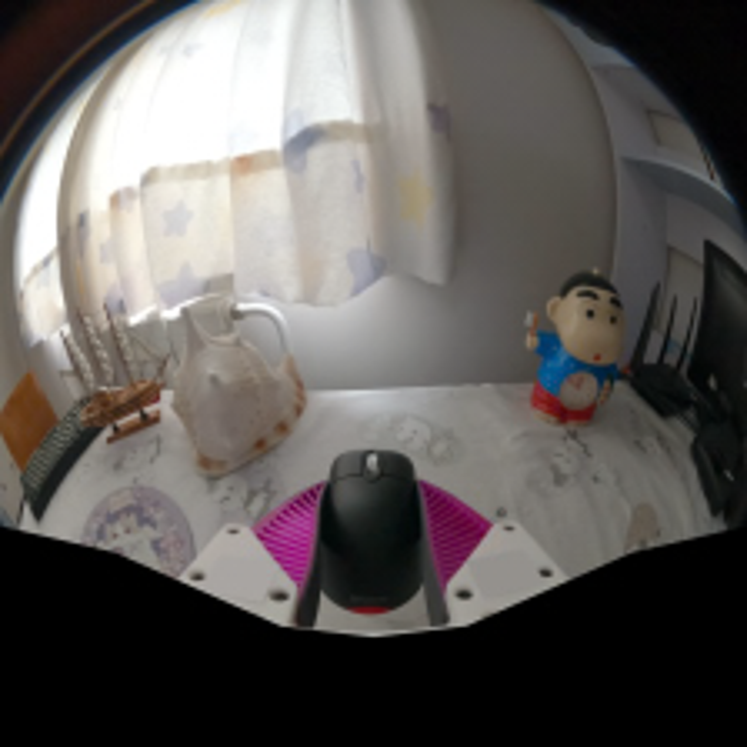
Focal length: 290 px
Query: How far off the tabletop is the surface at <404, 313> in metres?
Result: 0.036 metres
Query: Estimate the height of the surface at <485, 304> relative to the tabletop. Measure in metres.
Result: 0.060 metres
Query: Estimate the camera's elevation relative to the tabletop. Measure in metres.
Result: 0.281 metres
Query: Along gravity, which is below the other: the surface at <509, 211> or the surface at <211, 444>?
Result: the surface at <211, 444>
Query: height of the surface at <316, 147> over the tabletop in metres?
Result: 0.389 metres
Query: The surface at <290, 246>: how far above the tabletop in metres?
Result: 0.212 metres
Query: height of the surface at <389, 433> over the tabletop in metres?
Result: 0.000 metres
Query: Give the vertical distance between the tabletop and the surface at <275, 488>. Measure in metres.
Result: 0.000 metres
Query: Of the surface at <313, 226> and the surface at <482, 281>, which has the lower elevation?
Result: the surface at <482, 281>
